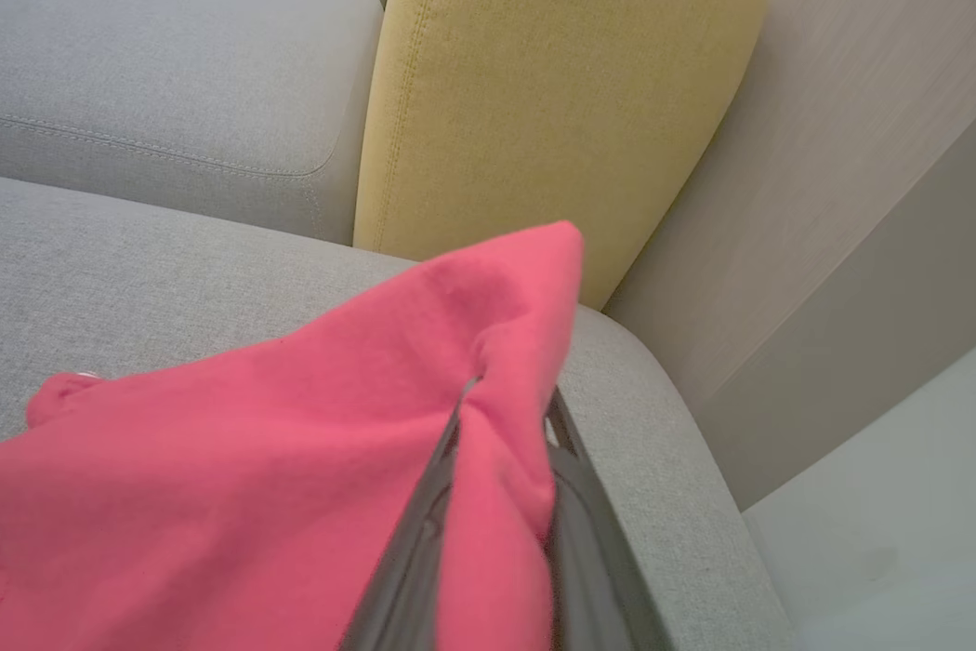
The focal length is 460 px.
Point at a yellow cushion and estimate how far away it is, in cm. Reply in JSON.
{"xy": [555, 85], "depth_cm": 36.3}
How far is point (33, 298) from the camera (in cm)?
22.0
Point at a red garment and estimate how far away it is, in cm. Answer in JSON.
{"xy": [175, 522], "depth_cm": 13.3}
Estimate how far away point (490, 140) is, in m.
0.389
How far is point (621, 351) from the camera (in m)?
0.412
